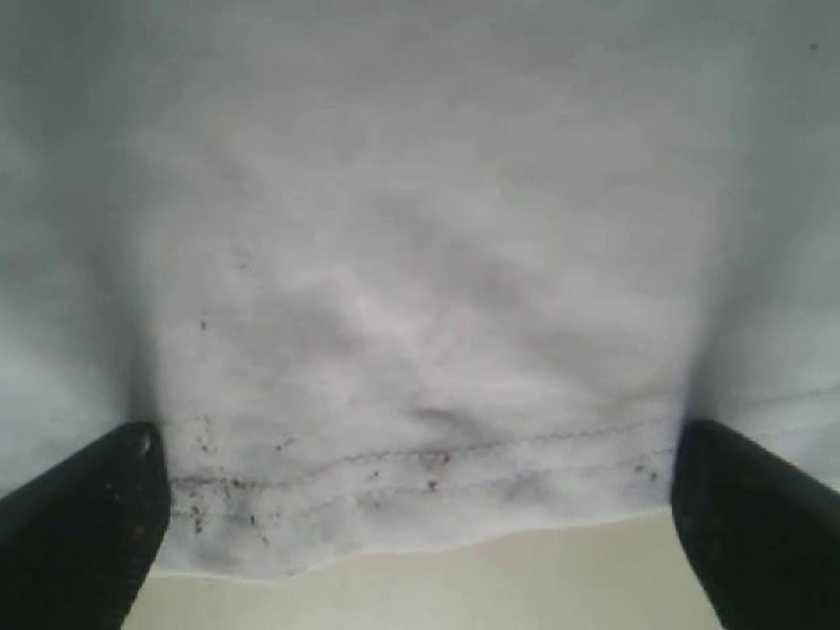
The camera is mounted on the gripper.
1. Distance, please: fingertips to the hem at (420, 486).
~0.2 inches.
